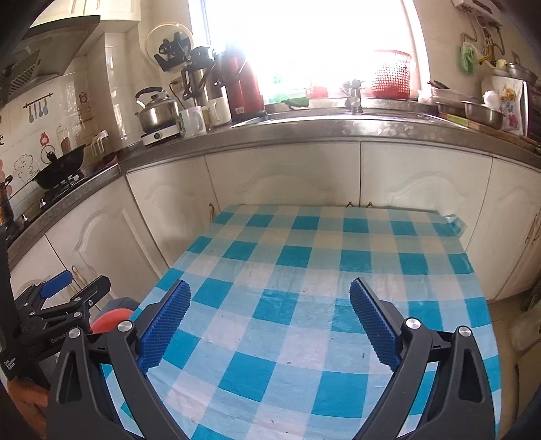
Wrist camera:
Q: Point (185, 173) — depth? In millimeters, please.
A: 585
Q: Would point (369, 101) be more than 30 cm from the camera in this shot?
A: yes
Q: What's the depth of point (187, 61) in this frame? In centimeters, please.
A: 77.4
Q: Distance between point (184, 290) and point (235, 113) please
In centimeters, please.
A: 83.4
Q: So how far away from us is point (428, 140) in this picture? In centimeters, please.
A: 33.1
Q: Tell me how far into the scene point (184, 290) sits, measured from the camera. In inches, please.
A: 4.2
